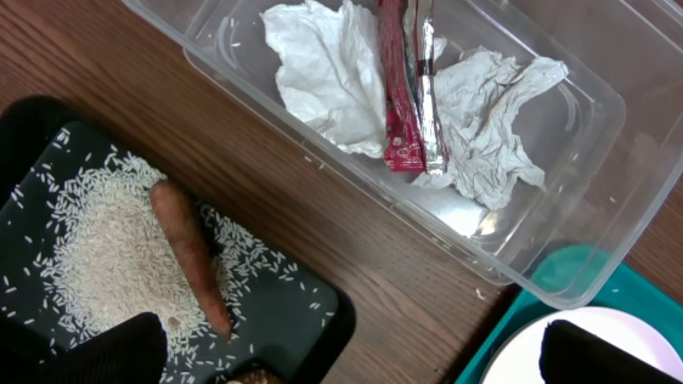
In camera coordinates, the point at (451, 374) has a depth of 31.8 cm.
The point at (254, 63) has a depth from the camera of 29.9 cm.
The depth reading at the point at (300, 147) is 30.8 cm.
